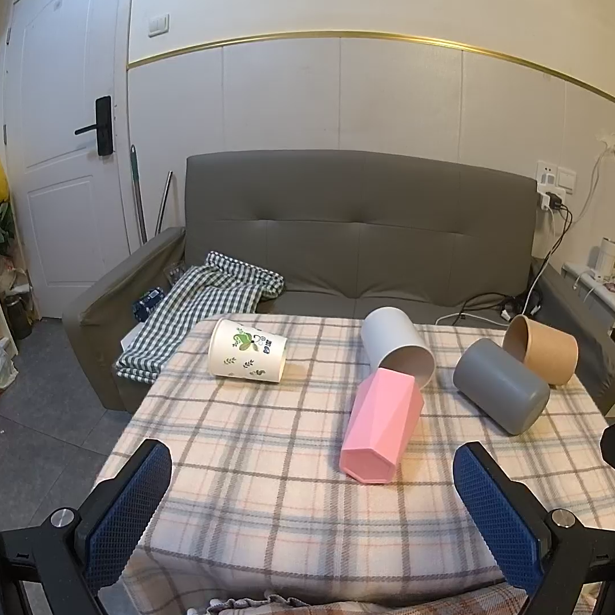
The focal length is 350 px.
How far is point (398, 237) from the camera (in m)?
1.01
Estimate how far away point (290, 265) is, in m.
1.09
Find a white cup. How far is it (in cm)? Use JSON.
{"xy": [396, 345], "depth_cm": 36.7}
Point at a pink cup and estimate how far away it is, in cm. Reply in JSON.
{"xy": [381, 428], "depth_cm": 28.0}
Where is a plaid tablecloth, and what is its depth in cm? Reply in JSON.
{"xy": [267, 502], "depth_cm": 27.6}
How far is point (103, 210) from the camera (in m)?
1.24
